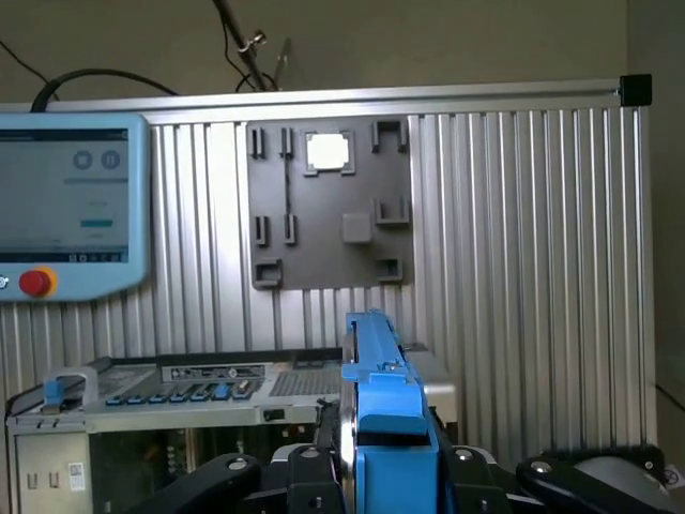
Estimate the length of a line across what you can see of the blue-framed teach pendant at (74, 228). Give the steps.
True span ≈ 22.6 cm
Edges: (74, 114), (74, 300)
Span in pixels = 300 - 114 = 186 px
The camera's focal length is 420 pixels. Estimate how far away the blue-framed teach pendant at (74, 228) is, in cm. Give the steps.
Depth = focal length × true span / span in pixels = 420 × 22.6 / 186 = 51.0 cm
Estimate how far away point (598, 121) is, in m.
0.549
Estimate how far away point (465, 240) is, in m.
0.550
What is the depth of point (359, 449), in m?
0.098
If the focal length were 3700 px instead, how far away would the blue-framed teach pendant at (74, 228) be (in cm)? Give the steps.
Depth = focal length × true span / span in pixels = 3700 × 22.6 / 186 = 449.6 cm
